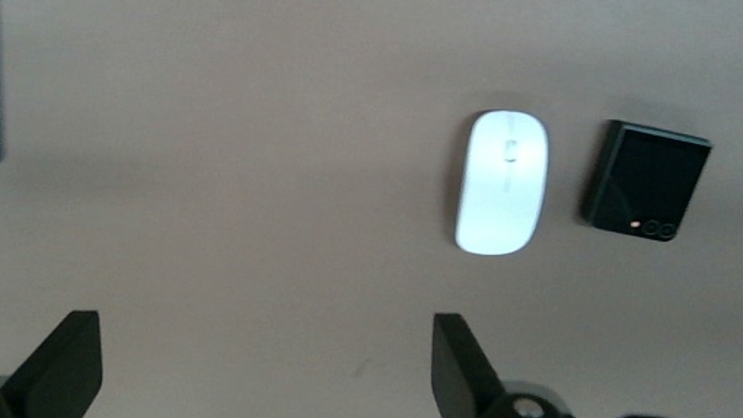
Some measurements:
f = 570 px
To spot the phone at (649, 178) near the end of an edge-to-edge sweep of the photo, should the sweep begin at the left or right edge?
(1) left (2) right
1
Does moving the phone at (649, 178) a short way to the right in the image take it farther from the mouse at (501, 181)?
(1) yes (2) no
1
Should a planner that only sees the left half of the picture be able to grasp the mouse at (501, 181)?
(1) no (2) yes
1
